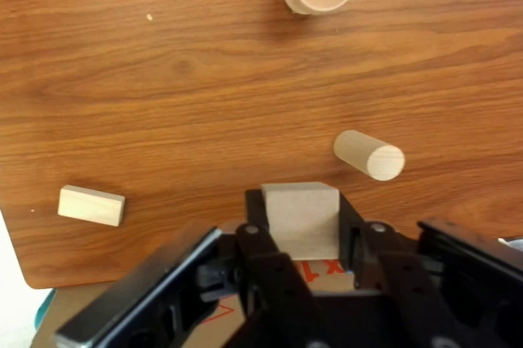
The flat rectangular wooden block — how long is it? Report lengths in centimetres.
approx. 6.5 cm
Is the cylinder's width under 4.9 cm?
yep
Given the cylinder and the flat rectangular wooden block, return the one farther from the camera.
the flat rectangular wooden block
How much jaw opening does the flat rectangular wooden block require? Report lengths in centimetres.
approx. 3.3 cm
what is distance of the small pale wooden cube to the camera
Report lengths in centimetres.
approx. 15.7 cm
How far would I have to move to get from the cylinder at pixel (368, 154) to the flat rectangular wooden block at pixel (91, 205) in a straight line? Report lengths in centimetres.
approx. 27.3 cm
